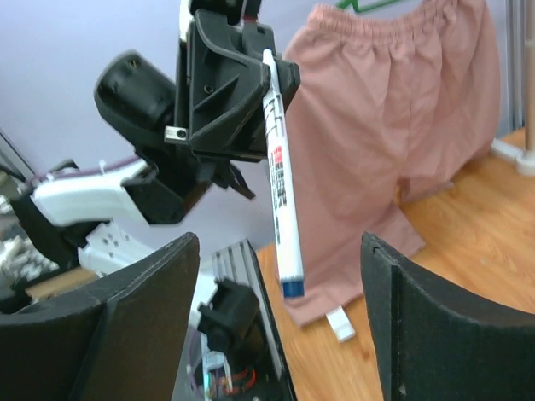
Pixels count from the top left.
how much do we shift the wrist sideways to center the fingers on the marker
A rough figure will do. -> Left 4mm
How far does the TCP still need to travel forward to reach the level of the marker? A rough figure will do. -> 62mm
